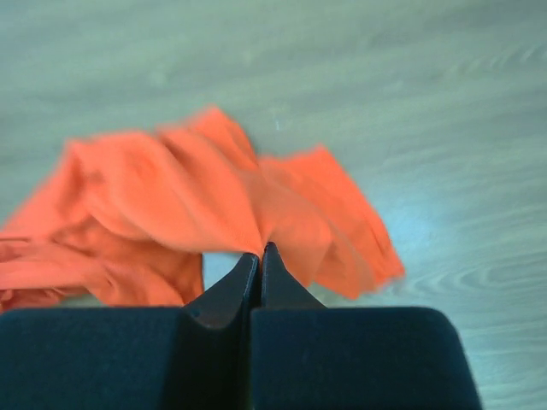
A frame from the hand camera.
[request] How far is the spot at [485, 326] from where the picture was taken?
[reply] around 299 millimetres
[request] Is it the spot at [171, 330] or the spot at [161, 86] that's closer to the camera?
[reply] the spot at [171, 330]
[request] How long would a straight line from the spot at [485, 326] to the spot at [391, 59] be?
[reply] around 286 millimetres
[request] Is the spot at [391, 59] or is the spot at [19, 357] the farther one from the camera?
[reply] the spot at [391, 59]
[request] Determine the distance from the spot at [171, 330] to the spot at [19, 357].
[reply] around 14 millimetres
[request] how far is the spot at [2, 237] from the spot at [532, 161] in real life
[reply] around 530 millimetres
